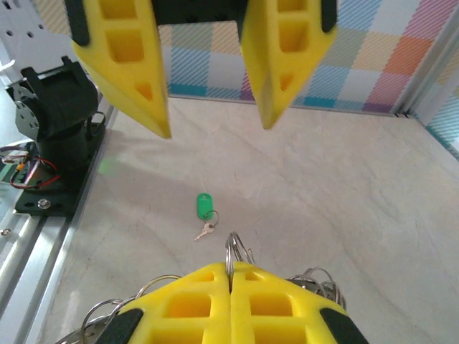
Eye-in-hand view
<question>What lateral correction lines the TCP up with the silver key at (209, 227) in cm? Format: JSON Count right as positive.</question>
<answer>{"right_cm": -2.5}</answer>
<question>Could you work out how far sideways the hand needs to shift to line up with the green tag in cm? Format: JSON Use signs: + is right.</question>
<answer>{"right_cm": -3.3}</answer>
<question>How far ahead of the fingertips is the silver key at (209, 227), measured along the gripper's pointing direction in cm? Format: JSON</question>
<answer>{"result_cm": 23.8}</answer>
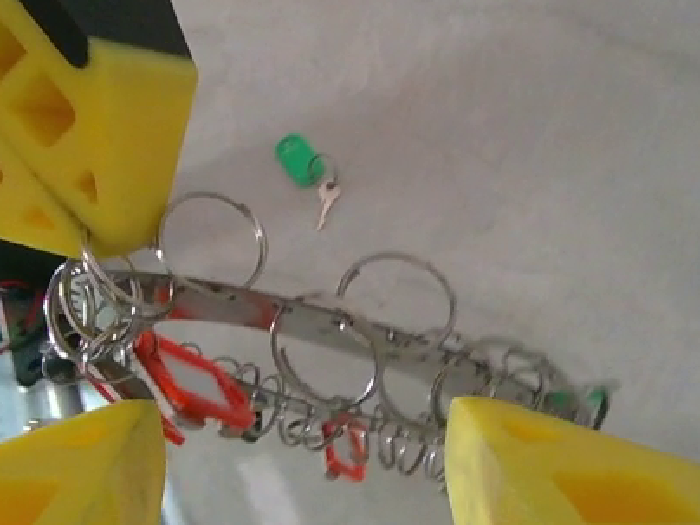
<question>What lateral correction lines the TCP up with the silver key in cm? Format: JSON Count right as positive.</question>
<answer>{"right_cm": 2.0}</answer>
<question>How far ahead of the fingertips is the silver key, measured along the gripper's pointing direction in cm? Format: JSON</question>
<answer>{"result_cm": 31.6}</answer>
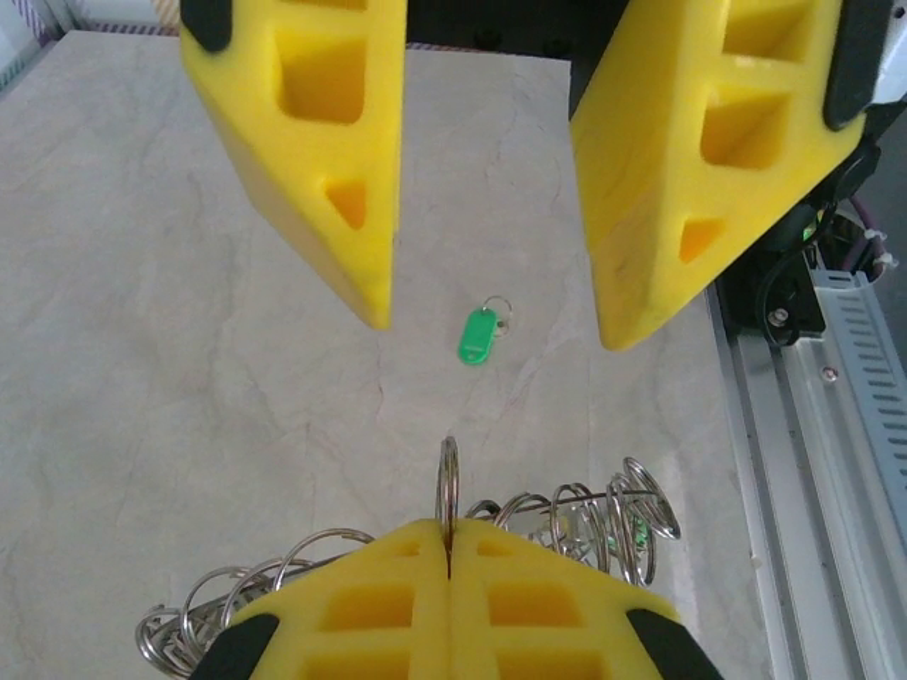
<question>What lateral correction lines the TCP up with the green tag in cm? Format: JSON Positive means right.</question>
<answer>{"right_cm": 2.3}</answer>
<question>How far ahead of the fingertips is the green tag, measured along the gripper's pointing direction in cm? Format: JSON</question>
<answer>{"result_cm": 29.5}</answer>
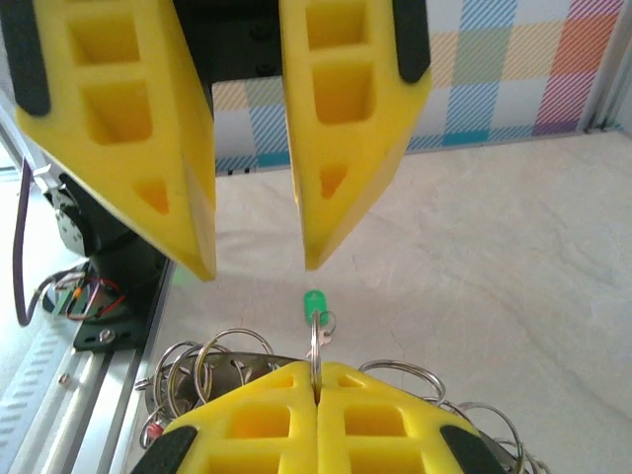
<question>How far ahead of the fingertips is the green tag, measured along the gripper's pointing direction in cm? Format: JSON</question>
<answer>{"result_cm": 26.6}</answer>
